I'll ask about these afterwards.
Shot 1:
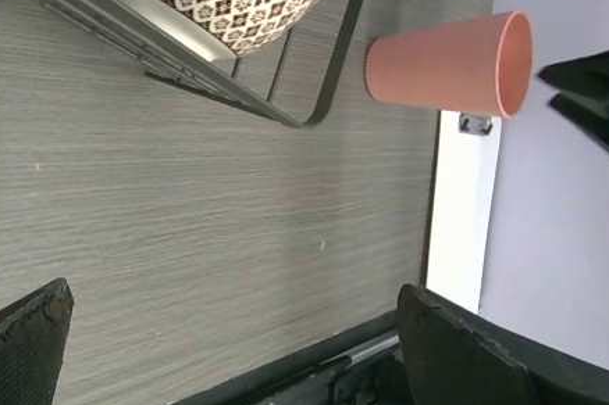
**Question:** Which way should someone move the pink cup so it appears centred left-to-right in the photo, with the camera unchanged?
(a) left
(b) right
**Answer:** (a)

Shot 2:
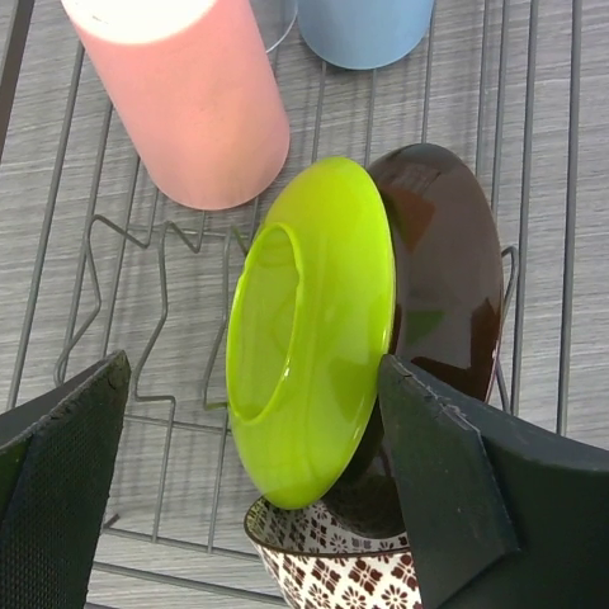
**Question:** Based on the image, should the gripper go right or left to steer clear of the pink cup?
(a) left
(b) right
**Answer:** (b)

